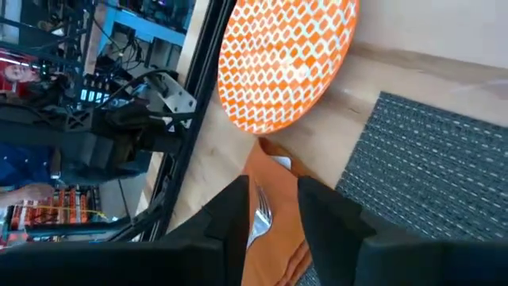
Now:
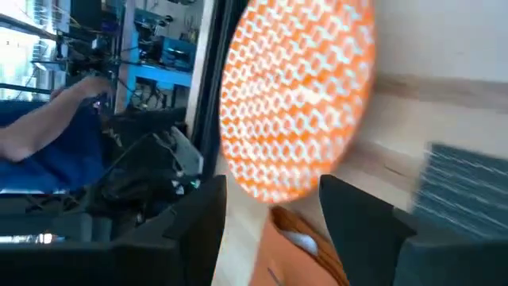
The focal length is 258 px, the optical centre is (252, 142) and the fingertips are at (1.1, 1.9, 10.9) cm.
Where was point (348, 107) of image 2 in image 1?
[330, 63]
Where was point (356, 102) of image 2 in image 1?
[336, 59]
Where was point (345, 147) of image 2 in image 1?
[323, 91]
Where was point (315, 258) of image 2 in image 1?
[290, 171]
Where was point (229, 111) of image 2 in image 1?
[228, 61]
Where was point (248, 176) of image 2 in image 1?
[240, 115]
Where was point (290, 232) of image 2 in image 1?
[273, 154]
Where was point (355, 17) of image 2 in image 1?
out of view
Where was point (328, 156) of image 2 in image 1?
[309, 98]
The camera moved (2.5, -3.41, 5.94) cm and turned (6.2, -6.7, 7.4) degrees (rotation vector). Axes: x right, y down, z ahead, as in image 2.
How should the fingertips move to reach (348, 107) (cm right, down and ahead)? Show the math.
In image 1: (330, 63)
Lens distortion: small
With the camera's turn undone = (330, 63) rotated by (-6.2, 6.7, -7.4) degrees = (352, 79)
Shift in y = 79 - 107 = -28 px
Pixels from centre = 79 - 142 = -63 px
Depth = (focal length * move down - pixels from centre * move ahead) / shift = (258 * (-3.41) - (-63) * 5.94) / (-28) = (-879.78 - (-374.22)) / (-28) = -505.56 / (-28) = 18.1 cm
Right of the camera = (x - centre x) * depth / focal length = (348 - 252) * 18.1 / 258 = 6.7 cm
Down from the camera = (y - centre y) * depth / focal length = (107 - 142) * 18.1 / 258 = -2.5 cm
From the fingertips = (right, down, depth) - fingertips = (6.7, -2.5, 18.1) - (1.1, 1.9, 10.9) = (5.6, -4.4, 7.2) cm
Between the fingers? no
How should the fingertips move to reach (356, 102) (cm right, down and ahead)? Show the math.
In image 1: (336, 59)
Lens distortion: small
With the camera's turn undone = (336, 59) rotated by (-6.2, 6.7, -7.4) degrees = (358, 74)
Shift in y = 74 - 102 = -28 px
Pixels from centre = 74 - 142 = -68 px
Depth = (focal length * move down - pixels from centre * move ahead) / shift = (258 * (-3.41) - (-68) * 5.94) / (-28) = (-879.78 - (-403.92)) / (-28) = -475.86 / (-28) = 17.0 cm
Right of the camera = (x - centre x) * depth / focal length = (356 - 252) * 17.0 / 258 = 6.9 cm
Down from the camera = (y - centre y) * depth / focal length = (102 - 142) * 17.0 / 258 = -2.6 cm
From the fingertips = (right, down, depth) - fingertips = (6.9, -2.6, 17.0) - (1.1, 1.9, 10.9) = (5.8, -4.5, 6.1) cm
Between the fingers? no
